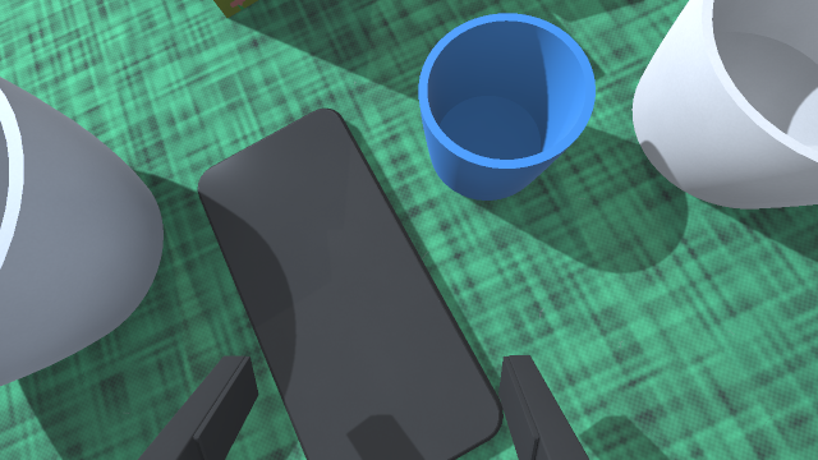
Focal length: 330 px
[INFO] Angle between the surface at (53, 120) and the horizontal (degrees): 84
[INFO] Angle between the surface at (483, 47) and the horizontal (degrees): 87
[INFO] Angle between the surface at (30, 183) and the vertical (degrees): 0
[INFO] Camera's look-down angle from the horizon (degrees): 78
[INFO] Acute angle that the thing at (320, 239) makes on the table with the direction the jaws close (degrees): 62
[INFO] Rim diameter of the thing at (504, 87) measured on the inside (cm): 5
